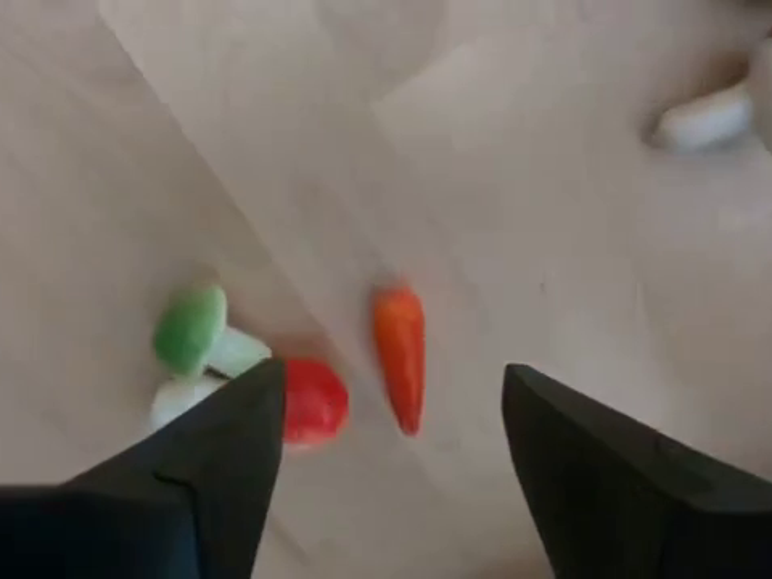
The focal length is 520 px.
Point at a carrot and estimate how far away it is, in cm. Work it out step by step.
Location: (398, 303)
Edges: (380, 362), (423, 360)
Size in pixels = √((423 - 380)² + (362 - 360)²) = 43 px
Real size ≈ 1.4 cm
Depth = focal length · real size / size in pixels = 520 · 1.4 / 43 = 16.9 cm
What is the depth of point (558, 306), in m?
0.17
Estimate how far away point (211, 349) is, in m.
0.15
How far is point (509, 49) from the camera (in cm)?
13.4
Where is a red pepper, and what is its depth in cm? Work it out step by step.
Location: (314, 391)
Edges: (314, 444), (316, 361)
Size in pixels = √((316 - 314)² + (444 - 361)²) = 83 px
Real size ≈ 2.6 cm
Depth = focal length · real size / size in pixels = 520 · 2.6 / 83 = 16.3 cm
